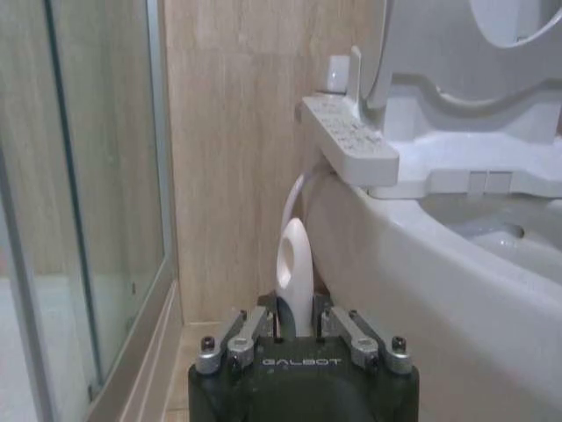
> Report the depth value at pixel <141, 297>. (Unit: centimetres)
57.5 centimetres
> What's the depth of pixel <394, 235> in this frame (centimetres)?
36.9 centimetres
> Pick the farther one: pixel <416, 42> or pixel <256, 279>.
Pixel <256, 279>
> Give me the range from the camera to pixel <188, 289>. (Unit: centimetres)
78.8 centimetres
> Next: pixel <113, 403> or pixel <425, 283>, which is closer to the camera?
Pixel <425, 283>
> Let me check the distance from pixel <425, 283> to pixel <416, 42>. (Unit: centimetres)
27.1 centimetres
